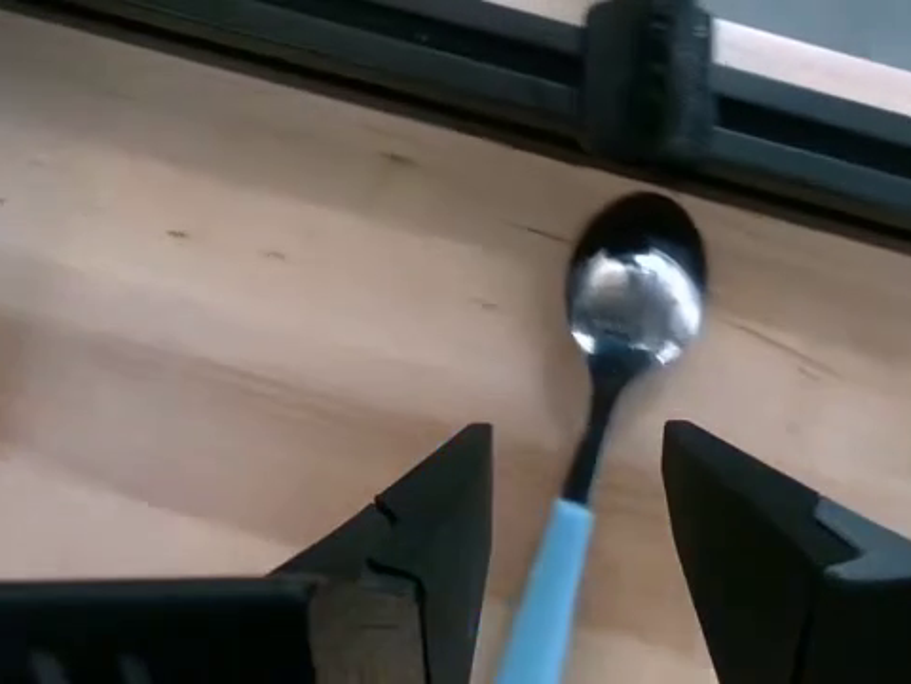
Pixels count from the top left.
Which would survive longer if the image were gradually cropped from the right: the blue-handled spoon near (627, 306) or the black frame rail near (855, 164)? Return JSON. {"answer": "the blue-handled spoon"}
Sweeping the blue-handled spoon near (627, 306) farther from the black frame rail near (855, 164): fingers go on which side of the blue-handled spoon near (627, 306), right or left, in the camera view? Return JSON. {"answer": "right"}
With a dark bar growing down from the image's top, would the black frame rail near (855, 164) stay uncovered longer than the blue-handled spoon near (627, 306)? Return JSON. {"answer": "no"}
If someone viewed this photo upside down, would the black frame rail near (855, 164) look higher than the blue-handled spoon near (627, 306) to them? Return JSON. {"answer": "no"}
